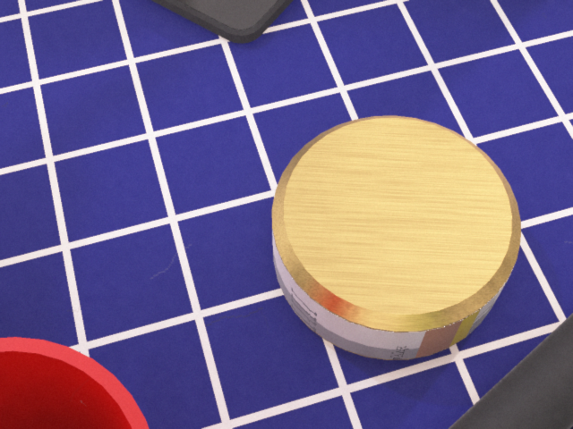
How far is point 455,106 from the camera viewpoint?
12.92 inches

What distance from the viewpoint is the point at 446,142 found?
0.28m

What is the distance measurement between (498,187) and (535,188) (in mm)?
48

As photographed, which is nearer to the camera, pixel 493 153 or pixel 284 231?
pixel 284 231

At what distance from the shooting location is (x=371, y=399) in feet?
0.87

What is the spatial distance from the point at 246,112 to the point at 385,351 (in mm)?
122

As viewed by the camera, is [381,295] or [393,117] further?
[393,117]

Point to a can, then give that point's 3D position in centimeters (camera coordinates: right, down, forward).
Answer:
[393,236], at (3.5, 0.7, 25.8)

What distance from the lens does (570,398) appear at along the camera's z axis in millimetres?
241

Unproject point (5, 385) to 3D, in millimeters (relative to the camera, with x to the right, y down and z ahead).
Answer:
(-62, 38, 171)

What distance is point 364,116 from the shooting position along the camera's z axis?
326 mm

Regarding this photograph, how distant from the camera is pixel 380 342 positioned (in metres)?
0.26

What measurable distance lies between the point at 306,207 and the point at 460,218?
52mm

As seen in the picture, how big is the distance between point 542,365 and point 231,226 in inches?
4.86

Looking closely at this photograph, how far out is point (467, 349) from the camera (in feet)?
0.90

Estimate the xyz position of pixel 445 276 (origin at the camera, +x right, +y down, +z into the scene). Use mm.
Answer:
(51, 20, 250)

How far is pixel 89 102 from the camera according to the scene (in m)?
0.33

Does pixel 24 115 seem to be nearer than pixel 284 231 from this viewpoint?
No
